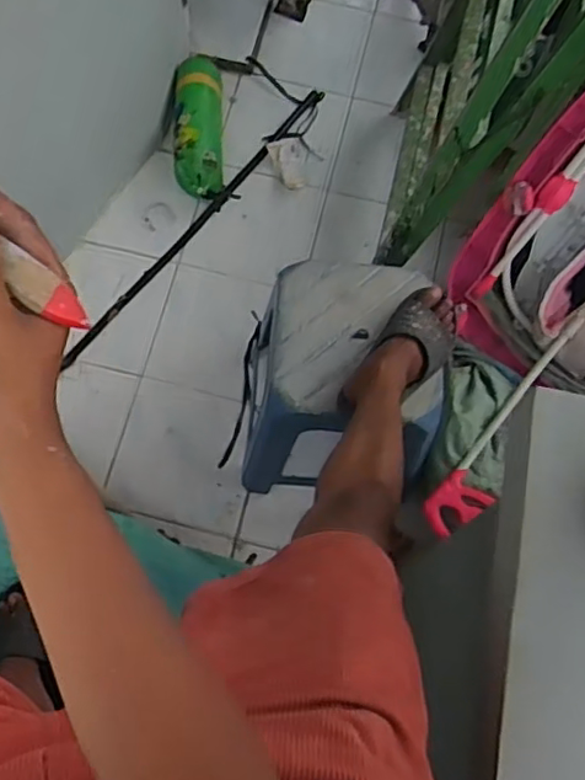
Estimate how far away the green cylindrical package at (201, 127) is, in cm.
184.3
